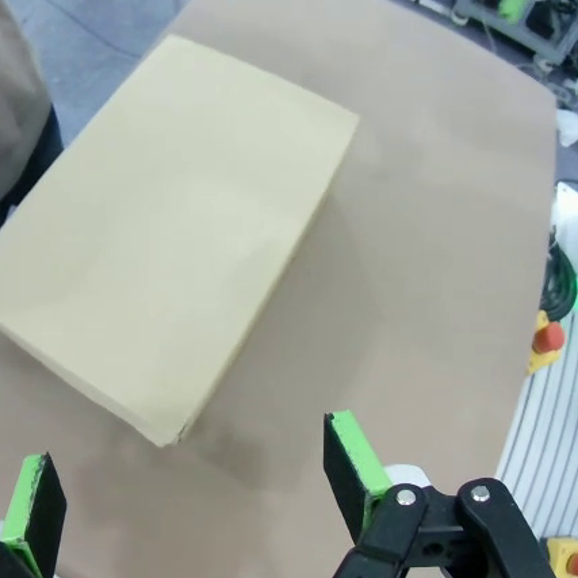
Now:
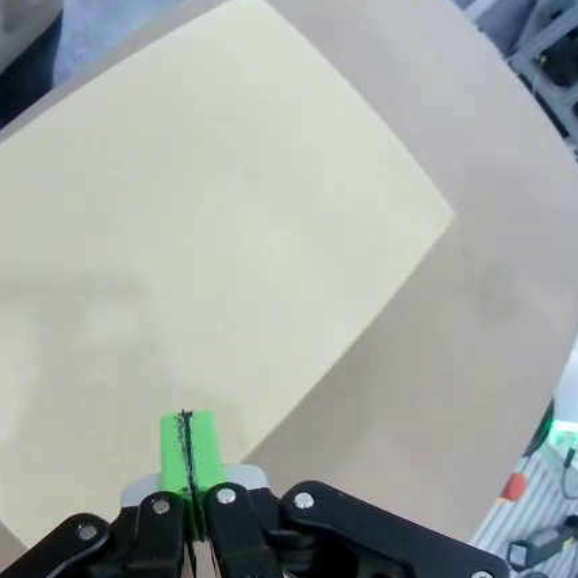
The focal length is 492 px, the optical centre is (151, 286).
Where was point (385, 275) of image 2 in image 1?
[318, 172]
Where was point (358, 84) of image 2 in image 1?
[283, 73]
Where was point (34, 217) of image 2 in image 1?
[79, 207]
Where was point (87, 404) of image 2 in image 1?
[143, 302]
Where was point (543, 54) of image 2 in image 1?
out of view
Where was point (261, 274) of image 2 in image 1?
[230, 195]
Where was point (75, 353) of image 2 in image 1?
[127, 275]
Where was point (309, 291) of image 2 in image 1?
[266, 196]
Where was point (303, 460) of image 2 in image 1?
[337, 347]
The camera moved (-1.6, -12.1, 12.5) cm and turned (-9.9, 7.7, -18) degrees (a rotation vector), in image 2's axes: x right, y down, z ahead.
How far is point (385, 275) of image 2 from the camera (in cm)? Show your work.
Same point in image 1: (318, 172)
Lens distortion: too large to triangulate
Estimated depth: about 27.8 cm
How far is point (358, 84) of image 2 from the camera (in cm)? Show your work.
Same point in image 1: (283, 73)
Lens distortion: too large to triangulate
Estimated depth: about 44.1 cm
